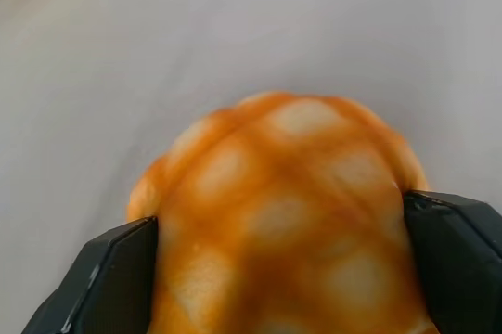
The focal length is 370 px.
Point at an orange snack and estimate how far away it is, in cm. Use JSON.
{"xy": [290, 244], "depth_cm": 7.6}
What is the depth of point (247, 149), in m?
0.085
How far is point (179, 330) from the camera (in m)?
0.080
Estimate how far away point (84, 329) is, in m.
0.061
